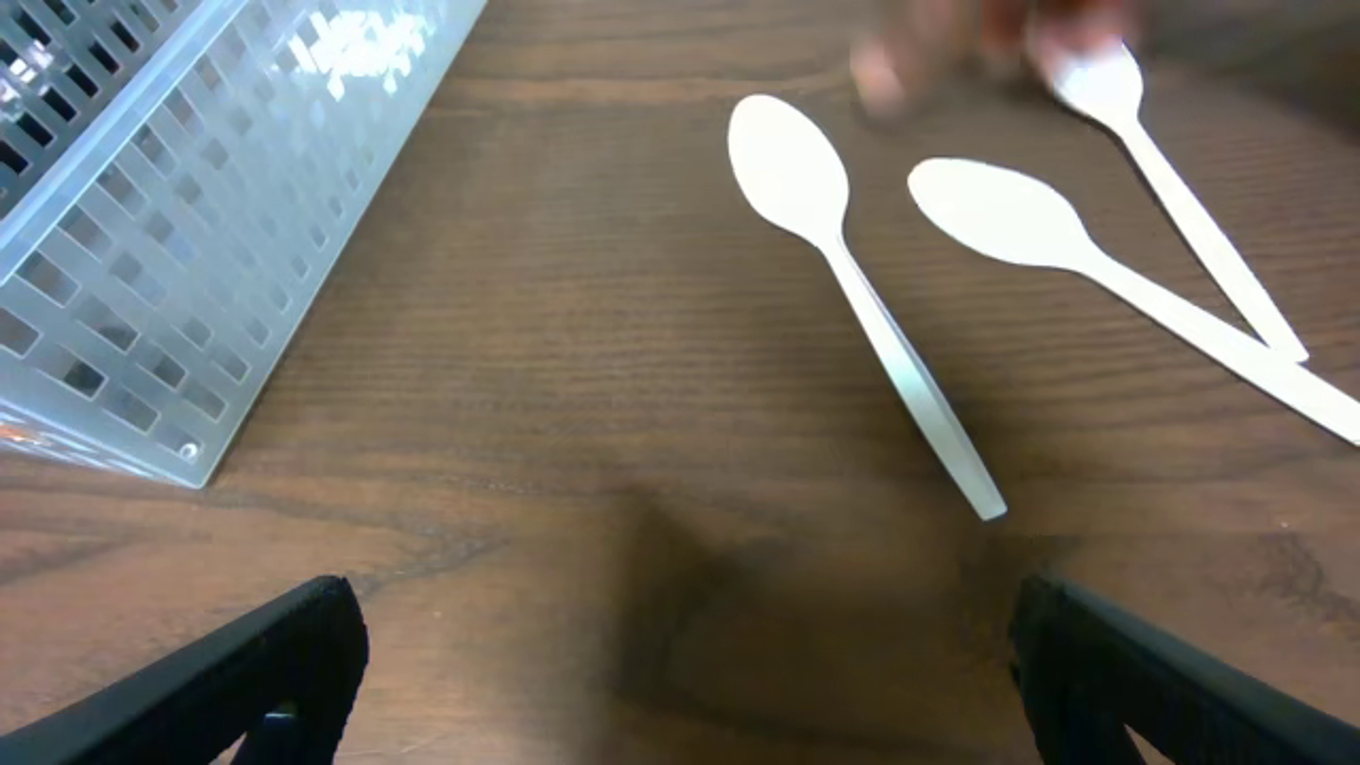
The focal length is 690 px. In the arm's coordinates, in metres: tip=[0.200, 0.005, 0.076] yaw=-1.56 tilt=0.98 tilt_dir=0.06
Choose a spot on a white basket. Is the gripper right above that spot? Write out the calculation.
White basket: at (192, 194)
Spot straight below the gripper: (697, 707)
Error right in the picture ≈ -0.137 m
Error up in the picture ≈ 0.121 m
Picture right, in the arm's axes = (cos(yaw), sin(yaw)) = (cos(-1.56), sin(-1.56)) = (0.011, -1.000)
Picture up, in the arm's axes = (-sin(yaw), cos(yaw)) = (1.000, 0.011)
Move = error right × picture right + error up × picture up = -0.137 × (0.011, -1.000) + 0.121 × (1.000, 0.011) = (0.119, 0.138) m
Goal = tip + move = (0.200, 0.005) + (0.119, 0.138) = (0.319, 0.143) m
Length of the move = √(0.119² + 0.138²) = 0.182 m
Lined up (within 0.02 m)? 0.182 ≥ 0.02, so no
